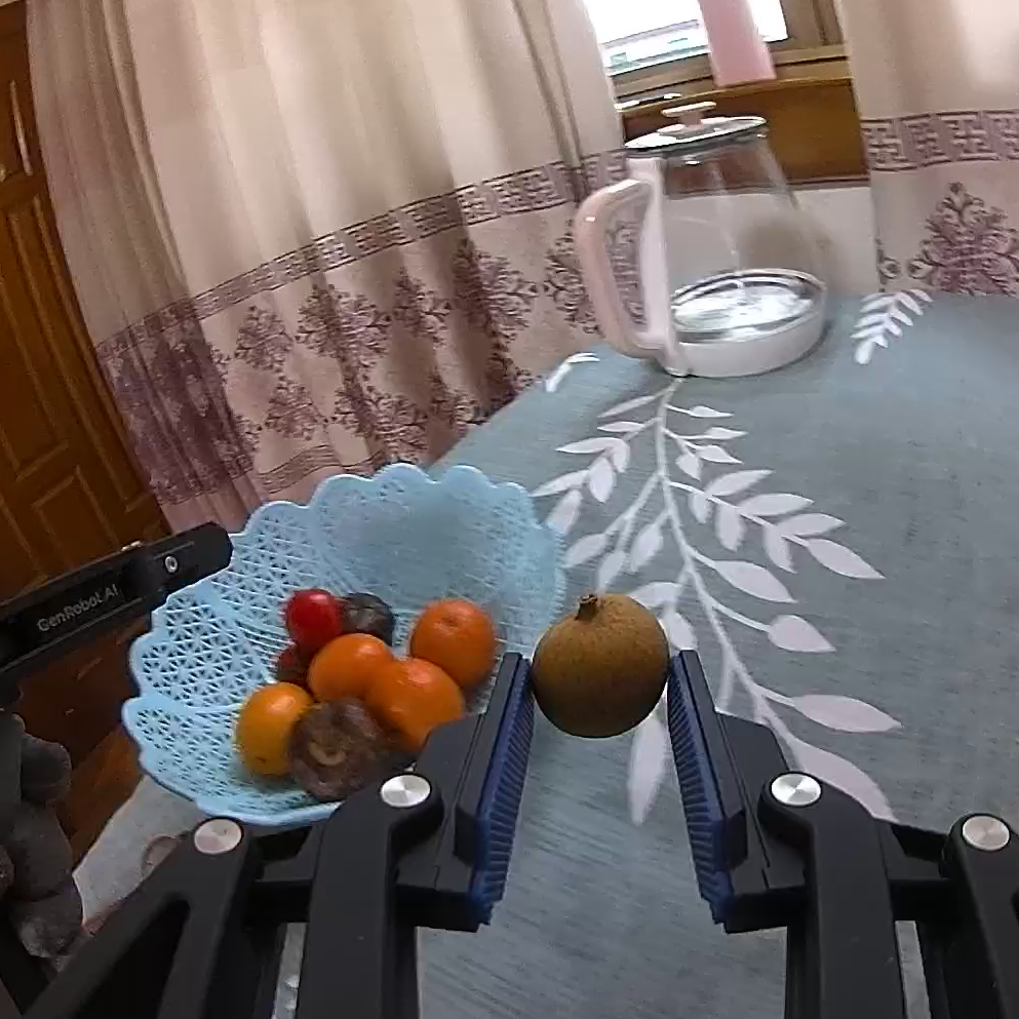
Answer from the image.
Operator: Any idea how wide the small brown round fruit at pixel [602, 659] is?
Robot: Roughly 1.1 inches.
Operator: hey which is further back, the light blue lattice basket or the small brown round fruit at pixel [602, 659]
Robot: The light blue lattice basket.
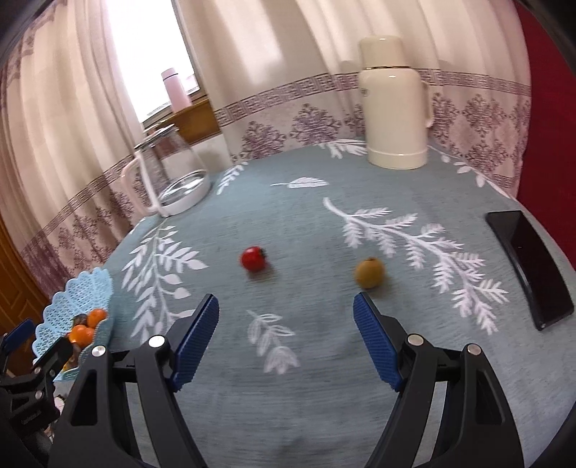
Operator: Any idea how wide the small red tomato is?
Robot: Roughly 1.2 inches.
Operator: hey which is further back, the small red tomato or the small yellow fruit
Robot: The small red tomato.
